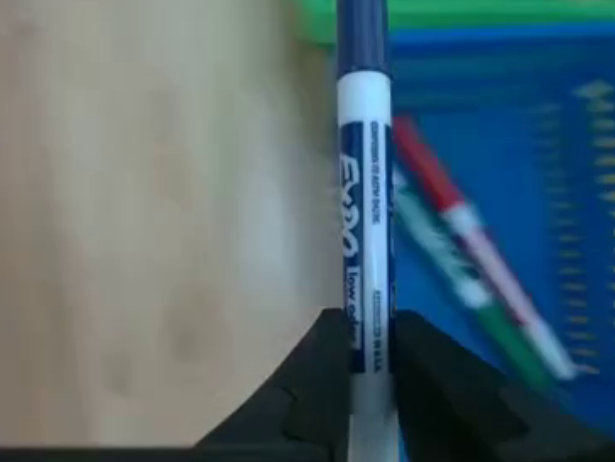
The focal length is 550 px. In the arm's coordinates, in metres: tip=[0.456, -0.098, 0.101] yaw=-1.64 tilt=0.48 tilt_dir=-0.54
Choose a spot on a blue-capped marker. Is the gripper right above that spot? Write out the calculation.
Blue-capped marker: pixel (360, 197)
Spot straight below the gripper: (279, 300)
Offset right in the picture: about -0.004 m
Offset up in the picture: about 0.025 m
Picture right, in the arm's axes = (cos(yaw), sin(yaw)) = (cos(-1.64), sin(-1.64)) = (-0.069, -0.998)
Picture up, in the arm's axes = (-sin(yaw), cos(yaw)) = (0.998, -0.069)
Move = offset right * picture right + offset up * picture up = -0.004 * (-0.069, -0.998) + 0.025 * (0.998, -0.069) = (0.025, 0.002) m
Target = tip + move = (0.456, -0.098) + (0.025, 0.002) = (0.481, -0.096) m
Length of the move = sqrt(0.025^2 + 0.002^2) = 0.025 m
Lined up (within 0.02 m)? 0.025 >= 0.02, so no
